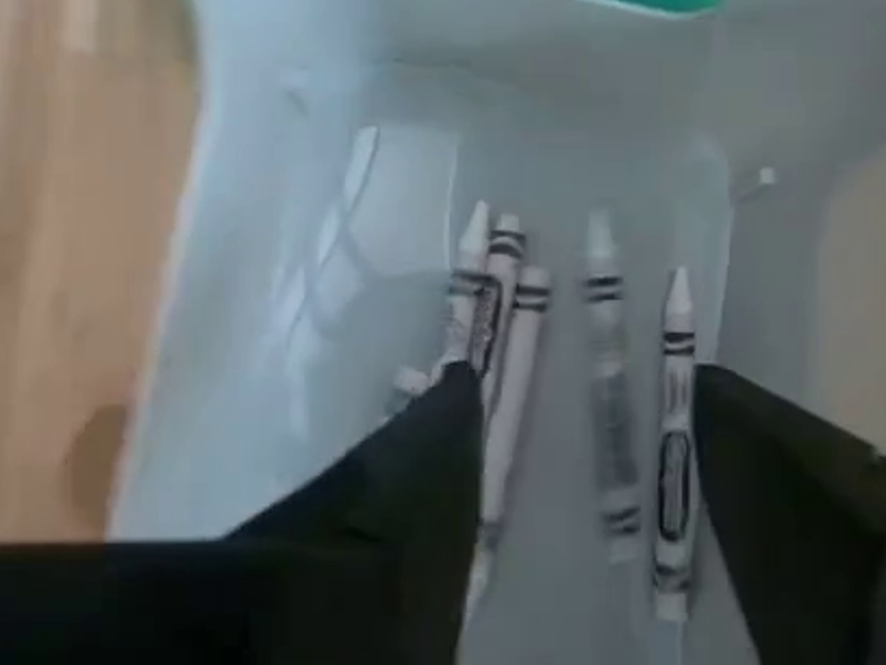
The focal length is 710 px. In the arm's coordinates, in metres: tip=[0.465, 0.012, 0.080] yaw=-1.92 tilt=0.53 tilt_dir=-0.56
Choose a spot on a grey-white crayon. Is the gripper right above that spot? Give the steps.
Grey-white crayon: at (613, 418)
Going straight down, the gripper lands at: (535, 390)
Gap right in the image ≈ 0.021 m
Gap up in the image ≈ -0.007 m
Image right, in the arm's axes = (cos(yaw), sin(yaw)) = (cos(-1.92), sin(-1.92)) = (-0.342, -0.940)
Image up, in the arm's axes = (-sin(yaw), cos(yaw)) = (0.940, -0.342)
Move = gap right × image right + gap up × image up = 0.021 × (-0.342, -0.940) + (-0.007) × (0.940, -0.342) = (-0.014, -0.017) m
Target = tip + move = (0.465, 0.012) + (-0.014, -0.017) = (0.451, -0.005) m
Length of the move = √((-0.014)² + (-0.017)²) = 0.022 m
Lined up (within 0.02 m)? 0.022 ≥ 0.02, so no
